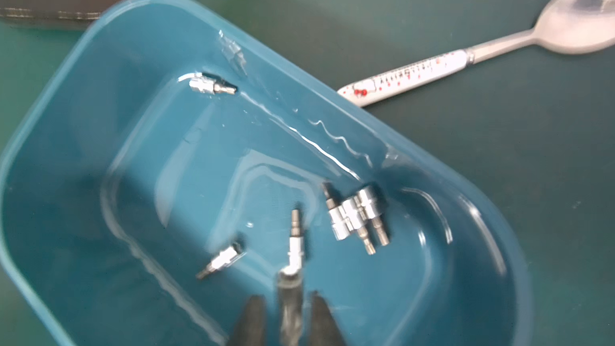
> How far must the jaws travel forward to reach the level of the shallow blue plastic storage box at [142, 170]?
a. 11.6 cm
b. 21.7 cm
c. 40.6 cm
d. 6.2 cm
a. 11.6 cm
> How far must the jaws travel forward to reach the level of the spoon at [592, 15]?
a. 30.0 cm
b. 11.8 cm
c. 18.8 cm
b. 11.8 cm
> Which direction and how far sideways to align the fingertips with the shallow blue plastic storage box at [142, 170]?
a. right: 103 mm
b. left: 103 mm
b. left: 103 mm
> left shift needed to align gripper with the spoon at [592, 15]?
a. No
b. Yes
a. No
